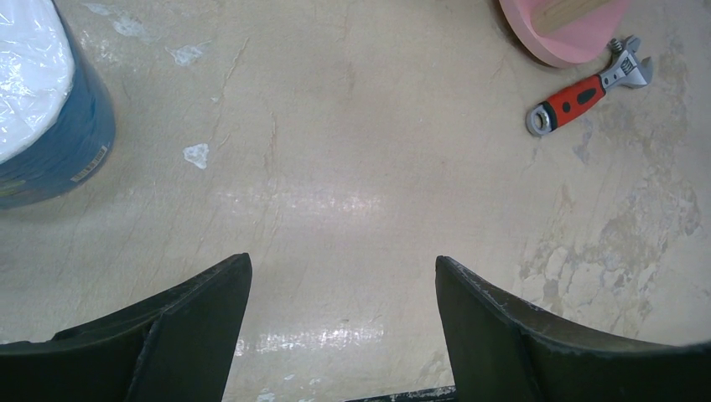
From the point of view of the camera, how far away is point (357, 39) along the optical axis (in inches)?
12.04

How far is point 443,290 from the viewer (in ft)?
0.435

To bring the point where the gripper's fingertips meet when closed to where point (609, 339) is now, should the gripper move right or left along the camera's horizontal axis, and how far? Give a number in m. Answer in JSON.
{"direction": "right", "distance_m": 0.056}

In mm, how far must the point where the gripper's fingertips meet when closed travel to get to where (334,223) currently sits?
141

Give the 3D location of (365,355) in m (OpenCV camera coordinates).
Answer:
(0.004, 0.125, 0.295)

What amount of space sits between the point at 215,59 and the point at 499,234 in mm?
298

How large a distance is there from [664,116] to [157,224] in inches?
25.51

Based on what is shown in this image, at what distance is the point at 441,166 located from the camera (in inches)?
13.27

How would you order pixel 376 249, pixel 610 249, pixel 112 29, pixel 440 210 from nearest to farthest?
pixel 112 29
pixel 376 249
pixel 440 210
pixel 610 249

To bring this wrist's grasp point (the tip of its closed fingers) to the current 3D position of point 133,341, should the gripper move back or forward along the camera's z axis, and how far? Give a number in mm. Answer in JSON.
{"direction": "back", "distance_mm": 79}

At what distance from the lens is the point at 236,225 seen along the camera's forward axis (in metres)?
0.257

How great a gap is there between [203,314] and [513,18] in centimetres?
39.2

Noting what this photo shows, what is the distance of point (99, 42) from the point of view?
0.226m

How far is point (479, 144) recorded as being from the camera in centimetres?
35.8

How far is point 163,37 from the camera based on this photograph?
0.796 ft

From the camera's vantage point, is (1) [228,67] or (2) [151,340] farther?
(1) [228,67]

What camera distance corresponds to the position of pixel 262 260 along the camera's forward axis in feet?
0.864

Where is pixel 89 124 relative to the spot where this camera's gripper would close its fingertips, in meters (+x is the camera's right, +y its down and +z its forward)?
(-0.119, -0.061, 0.019)

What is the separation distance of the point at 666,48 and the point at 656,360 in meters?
0.682

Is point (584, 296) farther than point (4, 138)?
Yes

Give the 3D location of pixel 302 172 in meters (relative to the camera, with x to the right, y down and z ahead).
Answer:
(-0.045, -0.023, 0.280)

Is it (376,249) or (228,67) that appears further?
(376,249)

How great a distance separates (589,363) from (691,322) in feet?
2.157

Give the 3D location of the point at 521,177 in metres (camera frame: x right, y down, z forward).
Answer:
(0.170, -0.026, 0.381)

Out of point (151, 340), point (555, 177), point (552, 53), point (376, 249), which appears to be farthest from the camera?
point (555, 177)

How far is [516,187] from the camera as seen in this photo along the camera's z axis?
14.86 inches

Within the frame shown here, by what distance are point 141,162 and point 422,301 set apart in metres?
0.245
